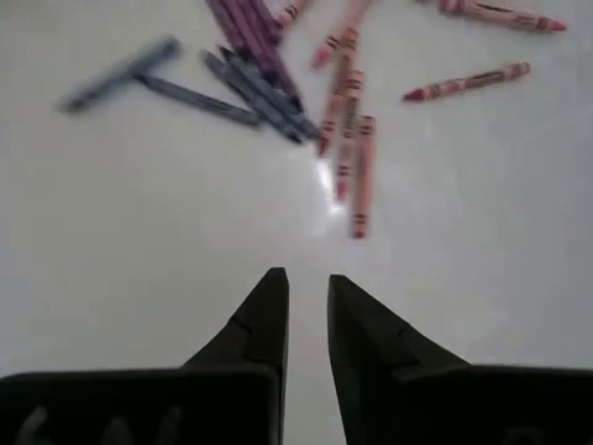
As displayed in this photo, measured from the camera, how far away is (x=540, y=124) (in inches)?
11.07

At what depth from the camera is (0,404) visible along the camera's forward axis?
0.106ft

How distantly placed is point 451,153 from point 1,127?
0.313 m

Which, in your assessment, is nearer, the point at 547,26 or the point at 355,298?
the point at 355,298

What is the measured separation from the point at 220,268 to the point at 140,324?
62 mm

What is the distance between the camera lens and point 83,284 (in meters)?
0.252

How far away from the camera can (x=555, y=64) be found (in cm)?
29.2

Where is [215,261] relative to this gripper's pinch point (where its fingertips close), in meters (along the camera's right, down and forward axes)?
(-0.057, 0.007, 0.148)

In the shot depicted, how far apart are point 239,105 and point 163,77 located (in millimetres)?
60

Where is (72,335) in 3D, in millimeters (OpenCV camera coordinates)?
(-144, 73, 245)

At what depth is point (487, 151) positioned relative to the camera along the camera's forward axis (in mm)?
276

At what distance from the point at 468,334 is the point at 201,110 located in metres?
0.229

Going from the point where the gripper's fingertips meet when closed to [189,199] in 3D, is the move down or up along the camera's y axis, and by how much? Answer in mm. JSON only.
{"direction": "up", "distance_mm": 34}

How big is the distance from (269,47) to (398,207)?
0.470 ft

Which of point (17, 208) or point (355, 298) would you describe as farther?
point (17, 208)

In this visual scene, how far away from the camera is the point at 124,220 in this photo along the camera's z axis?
26.1 centimetres

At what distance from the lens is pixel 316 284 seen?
0.255 meters

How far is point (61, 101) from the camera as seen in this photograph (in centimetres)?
27.1

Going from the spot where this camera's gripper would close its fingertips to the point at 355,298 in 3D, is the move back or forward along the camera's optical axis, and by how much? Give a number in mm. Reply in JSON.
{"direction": "back", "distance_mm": 22}

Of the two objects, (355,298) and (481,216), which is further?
(481,216)

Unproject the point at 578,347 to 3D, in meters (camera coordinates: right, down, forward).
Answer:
(0.170, 0.076, 0.250)

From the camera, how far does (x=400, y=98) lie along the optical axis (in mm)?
283

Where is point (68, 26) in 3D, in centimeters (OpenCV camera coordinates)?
(-16.8, -14.4, 27.9)

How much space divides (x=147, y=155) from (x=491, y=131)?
0.237 metres

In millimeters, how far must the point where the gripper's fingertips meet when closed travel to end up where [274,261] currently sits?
150
